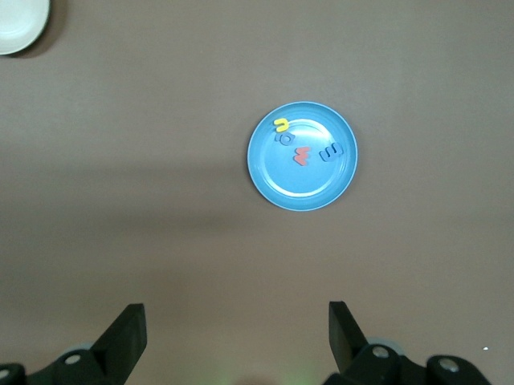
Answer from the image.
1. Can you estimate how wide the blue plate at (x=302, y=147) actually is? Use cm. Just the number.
19.6
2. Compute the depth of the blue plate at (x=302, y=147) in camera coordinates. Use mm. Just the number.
569
